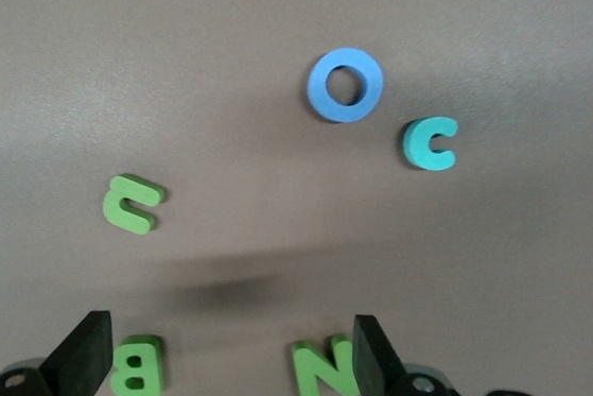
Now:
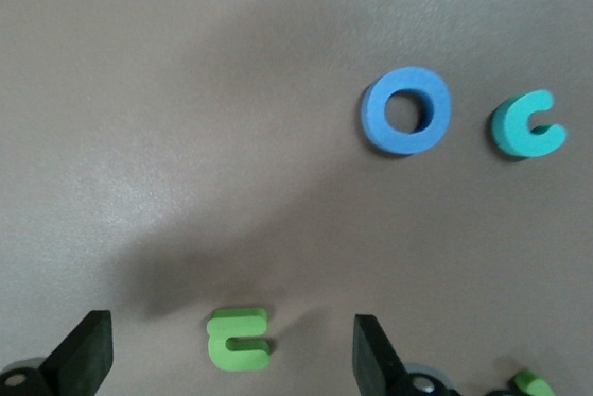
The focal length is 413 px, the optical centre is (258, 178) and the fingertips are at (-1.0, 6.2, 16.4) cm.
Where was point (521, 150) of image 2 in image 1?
[418, 161]
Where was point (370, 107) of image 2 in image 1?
[316, 73]
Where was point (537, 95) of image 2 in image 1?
[445, 121]
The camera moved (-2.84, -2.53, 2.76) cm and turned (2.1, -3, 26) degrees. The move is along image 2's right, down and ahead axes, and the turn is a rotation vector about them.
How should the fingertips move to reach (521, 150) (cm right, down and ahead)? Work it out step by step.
Match in image 1: (418, 161)
Lens distortion: small
Without the rotation = (418, 161) rotated by (-2.1, 3, -26) degrees = (421, 101)
Parallax in x = 421 - 521 = -100 px
Pixels from centre = 421 - 258 = 163 px
Depth = (focal length * move right - pixels from centre * move ahead) / parallax = (413 * (-2.84) - 163 * 2.76) / (-100) = (-1172.92 - 449.88) / (-100) = -1622.8 / (-100) = 16.2 cm
Right of the camera = (x - centre x) * depth / focal length = (521 - 258) * 16.2 / 413 = 10.3 cm
Down from the camera = (y - centre y) * depth / focal length = (150 - 178) * 16.2 / 413 = -1.1 cm
From the fingertips = (right, down, depth) - fingertips = (10.3, -1.1, 16.2) - (-1.0, 6.2, 16.4) = (11.3, -7.3, -0.2) cm
If I closed now, would that point be between the fingertips? no
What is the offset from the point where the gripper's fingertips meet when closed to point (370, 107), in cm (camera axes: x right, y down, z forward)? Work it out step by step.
Match in image 1: (316, 73)
Lens distortion: small
Without the rotation = (316, 73) rotated by (-2.1, 3, -26) degrees = (288, 68)
Parallax in x = 288 - 370 = -82 px
Pixels from centre = 288 - 258 = 30 px
Depth = (focal length * move right - pixels from centre * move ahead) / parallax = (413 * (-2.84) - 30 * 2.76) / (-82) = (-1172.92 - 82.8) / (-82) = -1255.72 / (-82) = 15.3 cm
Right of the camera = (x - centre x) * depth / focal length = (370 - 258) * 15.3 / 413 = 4.1 cm
Down from the camera = (y - centre y) * depth / focal length = (107 - 178) * 15.3 / 413 = -2.6 cm
From the fingertips = (right, down, depth) - fingertips = (4.1, -2.6, 15.3) - (-1.0, 6.2, 16.4) = (5.1, -8.8, -1.1) cm
If I closed now, would that point be between the fingertips? no
